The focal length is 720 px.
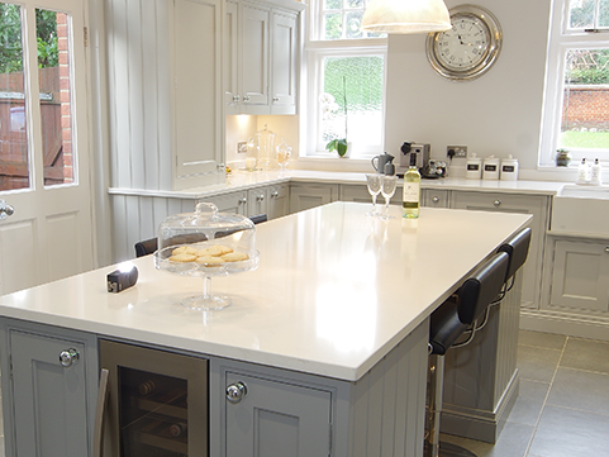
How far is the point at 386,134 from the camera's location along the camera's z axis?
5544 mm

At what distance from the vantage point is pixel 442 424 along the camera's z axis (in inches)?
124

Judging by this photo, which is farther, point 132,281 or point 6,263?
point 6,263

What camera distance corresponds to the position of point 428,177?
5.22 m

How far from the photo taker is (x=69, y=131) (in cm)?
412

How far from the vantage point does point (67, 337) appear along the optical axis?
1730 mm

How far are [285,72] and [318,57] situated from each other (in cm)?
45

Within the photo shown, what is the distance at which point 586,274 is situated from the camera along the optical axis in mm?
4553

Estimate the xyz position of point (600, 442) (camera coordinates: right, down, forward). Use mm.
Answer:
(1220, 887, 3102)

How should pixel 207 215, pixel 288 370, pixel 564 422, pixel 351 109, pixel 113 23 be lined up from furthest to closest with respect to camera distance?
pixel 351 109, pixel 113 23, pixel 564 422, pixel 207 215, pixel 288 370

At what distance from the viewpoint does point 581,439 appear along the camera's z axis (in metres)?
3.12

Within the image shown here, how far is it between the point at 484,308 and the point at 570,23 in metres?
3.53

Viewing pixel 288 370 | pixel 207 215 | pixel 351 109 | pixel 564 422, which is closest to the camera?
pixel 288 370

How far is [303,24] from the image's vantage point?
19.0 ft

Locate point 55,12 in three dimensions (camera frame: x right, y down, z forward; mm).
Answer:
(-1380, -1193, 3895)

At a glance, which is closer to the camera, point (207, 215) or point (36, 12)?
point (207, 215)

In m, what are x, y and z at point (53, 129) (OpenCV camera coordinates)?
(-1.42, -0.56, 3.99)

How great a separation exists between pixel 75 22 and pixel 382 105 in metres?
2.57

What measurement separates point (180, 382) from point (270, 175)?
3.91 m

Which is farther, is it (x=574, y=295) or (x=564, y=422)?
(x=574, y=295)

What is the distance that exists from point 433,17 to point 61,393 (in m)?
1.84

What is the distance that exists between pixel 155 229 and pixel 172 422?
267cm

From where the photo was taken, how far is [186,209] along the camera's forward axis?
14.0 feet
